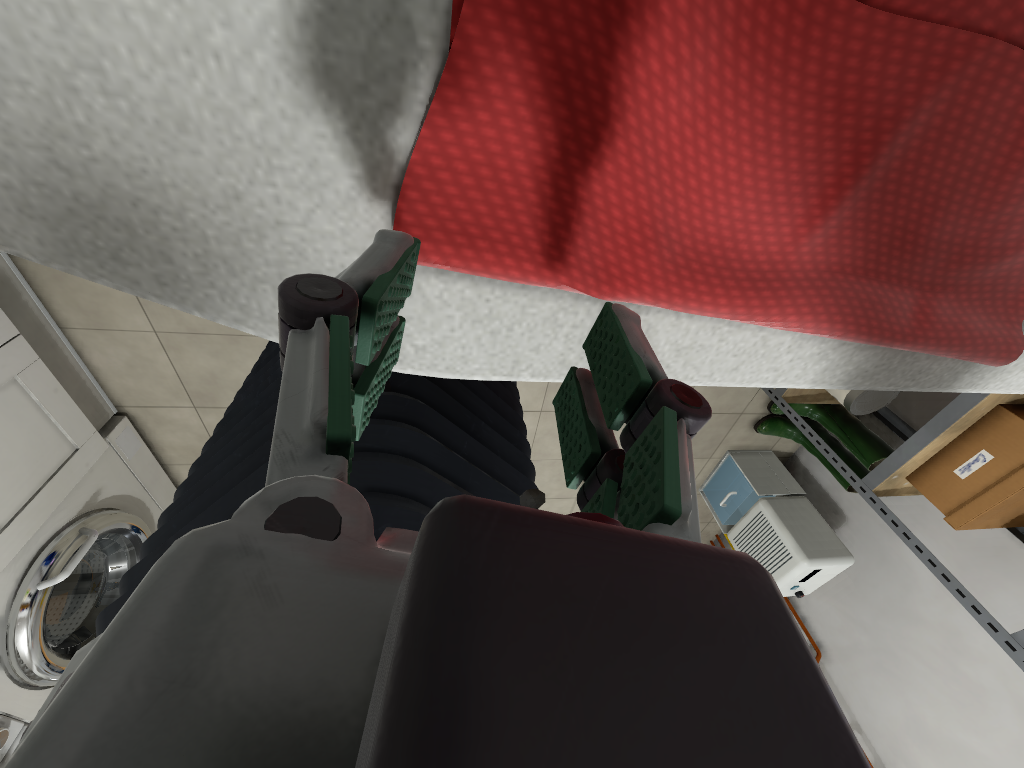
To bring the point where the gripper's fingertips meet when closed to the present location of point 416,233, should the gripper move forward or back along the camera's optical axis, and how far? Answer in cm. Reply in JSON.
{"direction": "forward", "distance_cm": 3.3}

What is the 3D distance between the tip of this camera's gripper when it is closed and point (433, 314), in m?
0.086

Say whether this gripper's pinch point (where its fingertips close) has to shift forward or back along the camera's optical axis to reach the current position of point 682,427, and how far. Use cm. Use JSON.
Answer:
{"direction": "back", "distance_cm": 4.3}

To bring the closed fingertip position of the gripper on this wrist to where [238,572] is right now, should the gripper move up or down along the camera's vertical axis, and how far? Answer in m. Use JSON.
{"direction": "down", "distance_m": 0.029}

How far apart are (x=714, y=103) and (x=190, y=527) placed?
1.647 feet

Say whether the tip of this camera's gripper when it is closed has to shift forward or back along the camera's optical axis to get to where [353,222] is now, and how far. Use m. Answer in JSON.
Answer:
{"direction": "forward", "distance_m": 0.039}

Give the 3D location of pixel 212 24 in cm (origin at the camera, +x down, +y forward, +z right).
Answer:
(-11.9, 12.9, -10.0)

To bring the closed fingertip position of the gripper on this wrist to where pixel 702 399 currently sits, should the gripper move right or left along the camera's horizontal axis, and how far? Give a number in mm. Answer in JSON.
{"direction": "right", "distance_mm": 57}

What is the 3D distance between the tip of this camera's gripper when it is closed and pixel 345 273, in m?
0.055

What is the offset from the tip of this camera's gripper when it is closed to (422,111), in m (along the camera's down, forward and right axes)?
(-0.095, 0.016, -0.029)

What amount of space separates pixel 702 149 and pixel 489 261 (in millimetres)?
105

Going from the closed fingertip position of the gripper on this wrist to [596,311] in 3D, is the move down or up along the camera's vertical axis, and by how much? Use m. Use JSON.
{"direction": "up", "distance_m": 0.030}

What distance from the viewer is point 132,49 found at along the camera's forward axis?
0.131m

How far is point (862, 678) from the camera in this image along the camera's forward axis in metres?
1.603

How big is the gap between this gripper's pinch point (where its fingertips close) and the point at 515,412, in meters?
0.402

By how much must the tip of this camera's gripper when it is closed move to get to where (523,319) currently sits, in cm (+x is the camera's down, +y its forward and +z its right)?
(-2.6, 8.2, 1.3)

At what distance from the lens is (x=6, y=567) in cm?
92.9

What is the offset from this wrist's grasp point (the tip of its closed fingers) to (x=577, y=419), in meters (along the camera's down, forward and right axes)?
(0.023, 0.002, 0.029)

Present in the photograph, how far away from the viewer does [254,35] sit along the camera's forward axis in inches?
5.20

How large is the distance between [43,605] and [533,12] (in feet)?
5.236
